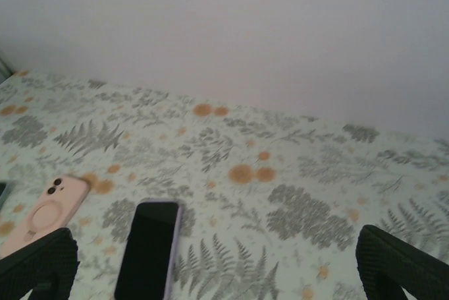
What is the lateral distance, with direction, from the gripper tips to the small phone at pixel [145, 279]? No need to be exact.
Left: 0.10 metres.

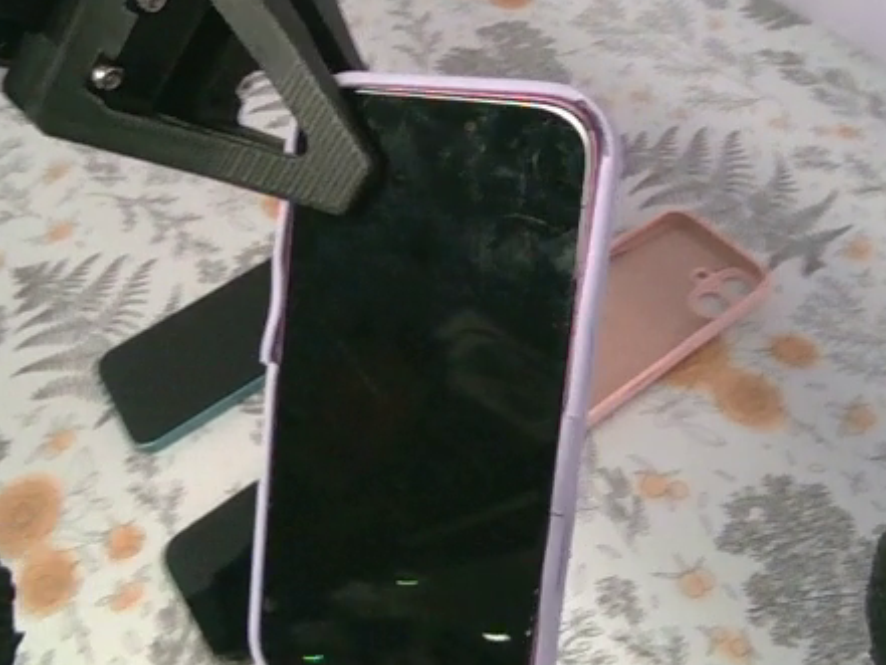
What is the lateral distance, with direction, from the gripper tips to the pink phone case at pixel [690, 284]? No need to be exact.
Right: 0.13 metres.

